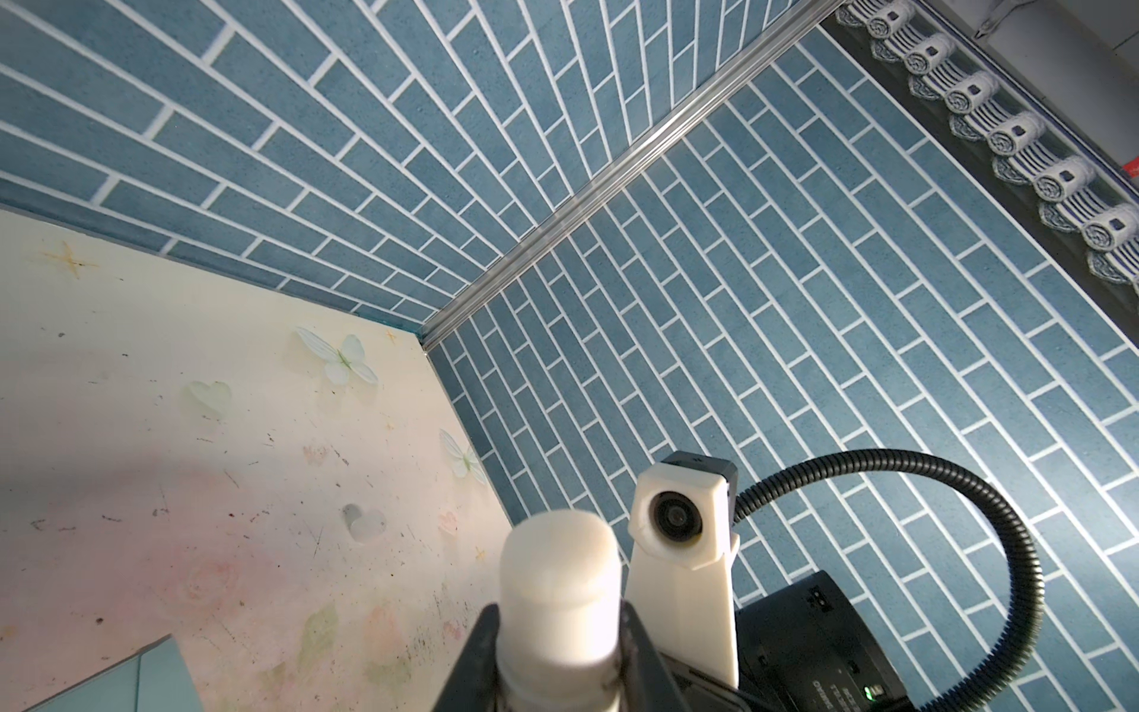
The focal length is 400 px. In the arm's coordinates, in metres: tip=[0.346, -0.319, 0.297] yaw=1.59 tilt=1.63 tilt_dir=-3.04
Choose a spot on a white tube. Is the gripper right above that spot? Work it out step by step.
White tube: pixel (559, 567)
Going straight down, the gripper lands: below the picture
Error right in the picture ~ -0.022 m
Error up in the picture ~ -0.016 m (measured in the arm's xy plane; from this camera angle, the point appears above the landing spot)
Picture right, in the arm's axes = (cos(yaw), sin(yaw)) = (cos(1.59), sin(1.59)) = (-0.019, 1.000)
Picture up, in the arm's axes = (-sin(yaw), cos(yaw)) = (-1.000, -0.019)
Move = error right * picture right + error up * picture up = -0.022 * (-0.019, 1.000) + (-0.016) * (-1.000, -0.019) = (0.016, -0.022) m
Target = tip + move = (0.346, -0.319) + (0.016, -0.022) = (0.362, -0.341) m
Distance to move = sqrt(0.016**2 + (-0.022)**2) = 0.027 m
Lined up (within 0.02 m)? 0.027 >= 0.02, so no
